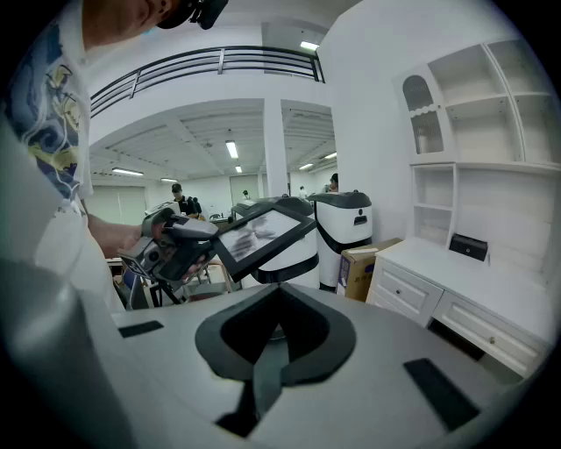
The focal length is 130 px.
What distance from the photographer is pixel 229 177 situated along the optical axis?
457.3cm

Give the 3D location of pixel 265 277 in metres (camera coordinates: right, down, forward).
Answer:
(-0.099, 0.341, 0.783)

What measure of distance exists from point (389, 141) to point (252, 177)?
173.14 inches

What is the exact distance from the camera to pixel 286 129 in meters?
2.64

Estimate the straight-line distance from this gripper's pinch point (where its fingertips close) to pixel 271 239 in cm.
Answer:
8.5

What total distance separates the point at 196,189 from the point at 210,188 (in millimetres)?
564

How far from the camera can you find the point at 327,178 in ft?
14.59

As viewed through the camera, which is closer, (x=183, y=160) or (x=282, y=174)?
(x=282, y=174)

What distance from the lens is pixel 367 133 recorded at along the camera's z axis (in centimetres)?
110.5

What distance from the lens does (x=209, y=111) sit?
168.1 centimetres

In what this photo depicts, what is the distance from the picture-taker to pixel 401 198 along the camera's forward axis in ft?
3.02

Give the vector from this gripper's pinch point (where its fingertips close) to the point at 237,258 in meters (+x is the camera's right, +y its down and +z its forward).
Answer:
(-0.049, -0.007, 0.057)

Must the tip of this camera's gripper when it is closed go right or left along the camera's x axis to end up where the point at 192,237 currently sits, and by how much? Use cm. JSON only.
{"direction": "left", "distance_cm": 13.7}

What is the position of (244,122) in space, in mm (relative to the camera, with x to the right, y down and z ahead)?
(-728, -1963, 2199)

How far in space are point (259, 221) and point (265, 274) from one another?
0.64 metres

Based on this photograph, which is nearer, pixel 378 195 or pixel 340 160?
pixel 378 195

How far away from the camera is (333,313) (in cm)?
6.2

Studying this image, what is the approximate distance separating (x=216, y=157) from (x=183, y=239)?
4.58m

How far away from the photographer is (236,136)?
8.847ft

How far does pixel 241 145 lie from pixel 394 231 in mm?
3697

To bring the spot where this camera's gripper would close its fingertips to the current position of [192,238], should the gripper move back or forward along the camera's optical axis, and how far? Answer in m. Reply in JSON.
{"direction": "forward", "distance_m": 0.086}

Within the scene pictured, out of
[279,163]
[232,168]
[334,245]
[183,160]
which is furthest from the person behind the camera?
[232,168]

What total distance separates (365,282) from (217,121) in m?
3.17

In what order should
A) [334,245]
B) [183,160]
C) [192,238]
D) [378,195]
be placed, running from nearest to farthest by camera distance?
[192,238]
[334,245]
[378,195]
[183,160]

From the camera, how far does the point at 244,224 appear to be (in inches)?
8.87

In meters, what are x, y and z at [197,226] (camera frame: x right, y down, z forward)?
(-0.138, 0.007, 0.199)

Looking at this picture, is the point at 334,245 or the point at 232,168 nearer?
the point at 334,245
